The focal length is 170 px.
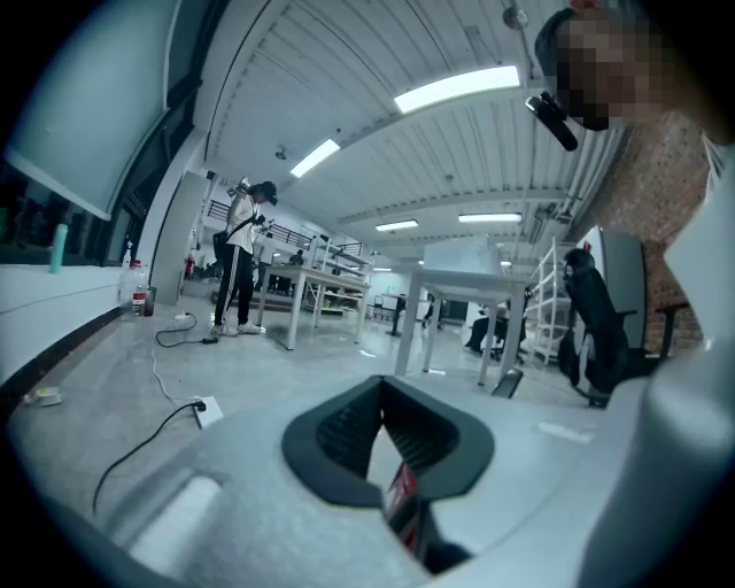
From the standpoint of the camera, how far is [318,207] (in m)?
4.084

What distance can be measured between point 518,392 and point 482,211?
11.245 feet

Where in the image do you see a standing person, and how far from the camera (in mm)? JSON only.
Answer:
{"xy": [241, 257], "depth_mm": 1311}

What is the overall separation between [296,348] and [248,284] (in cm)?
77.6

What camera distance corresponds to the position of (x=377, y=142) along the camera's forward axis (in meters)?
2.032

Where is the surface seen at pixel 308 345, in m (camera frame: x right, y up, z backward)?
(-0.661, -0.524, -1.609)

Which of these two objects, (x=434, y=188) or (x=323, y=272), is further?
(x=434, y=188)

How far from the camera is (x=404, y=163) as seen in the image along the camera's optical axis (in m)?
2.368

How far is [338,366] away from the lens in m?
1.251

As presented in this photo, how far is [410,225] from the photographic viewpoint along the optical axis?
3.661 meters

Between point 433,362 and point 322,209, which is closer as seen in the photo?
point 433,362

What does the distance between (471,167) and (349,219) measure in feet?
10.387

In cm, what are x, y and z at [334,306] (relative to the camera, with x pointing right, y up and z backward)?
(-104.2, -35.6, -438.1)

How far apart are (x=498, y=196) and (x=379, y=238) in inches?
127.76

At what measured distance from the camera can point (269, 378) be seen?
84.3 cm

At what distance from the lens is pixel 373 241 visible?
497.9 cm

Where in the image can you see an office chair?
(592, 332)

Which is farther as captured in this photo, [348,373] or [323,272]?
[323,272]

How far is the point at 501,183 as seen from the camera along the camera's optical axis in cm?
219.1
